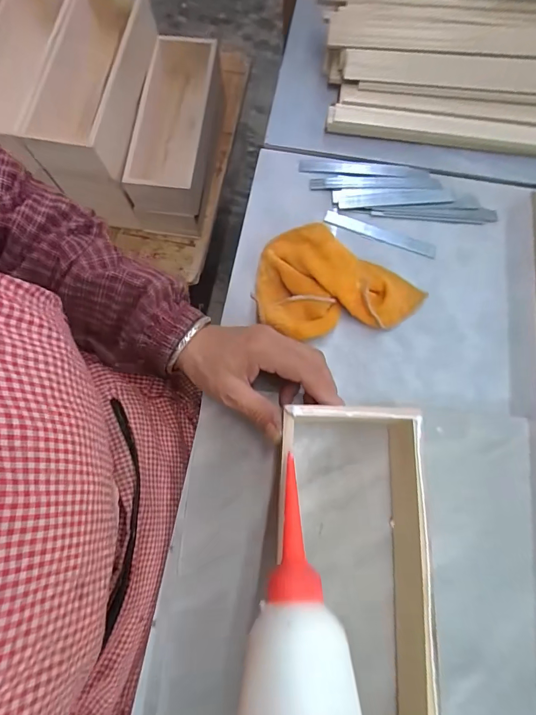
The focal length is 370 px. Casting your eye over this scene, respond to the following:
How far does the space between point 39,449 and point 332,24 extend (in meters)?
0.492

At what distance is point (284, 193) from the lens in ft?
1.296

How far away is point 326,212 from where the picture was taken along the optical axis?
0.387 metres

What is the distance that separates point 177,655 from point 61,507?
0.220 metres

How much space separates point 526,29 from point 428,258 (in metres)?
0.236

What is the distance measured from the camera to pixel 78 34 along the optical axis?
1.947ft

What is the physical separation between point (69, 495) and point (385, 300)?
0.296 meters

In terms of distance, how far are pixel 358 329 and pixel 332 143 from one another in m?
0.214

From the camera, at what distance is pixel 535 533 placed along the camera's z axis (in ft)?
0.981

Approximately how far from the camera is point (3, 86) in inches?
26.13

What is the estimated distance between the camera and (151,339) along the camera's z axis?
29.1cm

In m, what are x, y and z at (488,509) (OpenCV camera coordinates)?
(0.182, 0.125, 0.304)

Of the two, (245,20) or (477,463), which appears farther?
(245,20)

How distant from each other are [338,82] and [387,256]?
21.2 centimetres

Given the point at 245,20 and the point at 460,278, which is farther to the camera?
the point at 245,20

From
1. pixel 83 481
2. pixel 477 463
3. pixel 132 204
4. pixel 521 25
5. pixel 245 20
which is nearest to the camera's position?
pixel 83 481

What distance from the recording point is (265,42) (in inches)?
54.98

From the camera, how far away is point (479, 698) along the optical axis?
278 mm

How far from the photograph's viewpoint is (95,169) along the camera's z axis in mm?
515

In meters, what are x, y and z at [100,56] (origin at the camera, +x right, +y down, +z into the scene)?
(-0.278, -0.500, 0.614)

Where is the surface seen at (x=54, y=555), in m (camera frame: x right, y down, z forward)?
(-0.082, 0.076, 0.142)

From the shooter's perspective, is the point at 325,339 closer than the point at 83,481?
No

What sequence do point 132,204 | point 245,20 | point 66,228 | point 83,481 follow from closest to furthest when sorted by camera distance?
point 83,481, point 66,228, point 132,204, point 245,20
